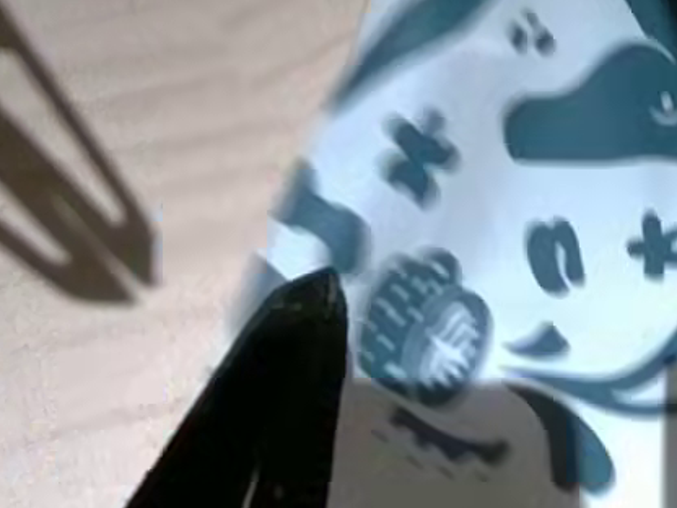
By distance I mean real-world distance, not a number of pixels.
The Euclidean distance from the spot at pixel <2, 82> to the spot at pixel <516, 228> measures 11 cm.
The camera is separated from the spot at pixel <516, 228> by 19 cm.
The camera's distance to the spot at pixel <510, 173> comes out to 20 cm.
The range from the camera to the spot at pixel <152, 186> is 22 cm.
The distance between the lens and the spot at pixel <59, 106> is 22 cm.
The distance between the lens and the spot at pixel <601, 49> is 20 cm.
